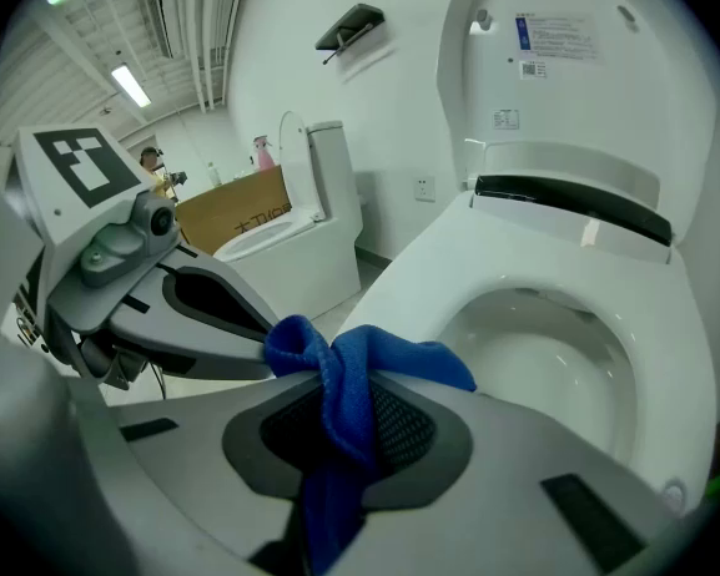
Checking: how far is the point at (381, 418) from my camera right now? (Unit: cm) 8.6
Which is the more faraway one, the point at (320, 236) or the point at (360, 183)? point at (360, 183)
What depth does the camera see the point at (212, 377) at? (Unit: cm) 8.5
Report the depth difference of the point at (272, 221) with respect to the point at (398, 210). (Unit: cm) 12.1
